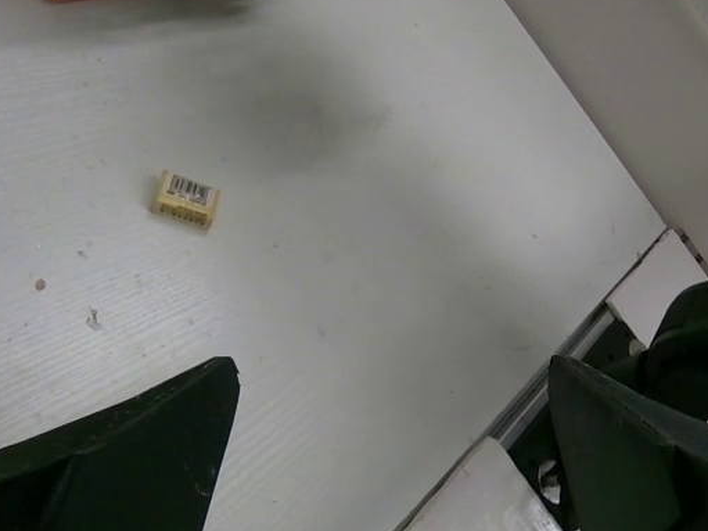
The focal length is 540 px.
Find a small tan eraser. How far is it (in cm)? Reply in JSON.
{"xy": [182, 197], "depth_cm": 29.6}
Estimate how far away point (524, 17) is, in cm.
62.1
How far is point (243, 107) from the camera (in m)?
0.358
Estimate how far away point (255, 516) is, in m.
0.265
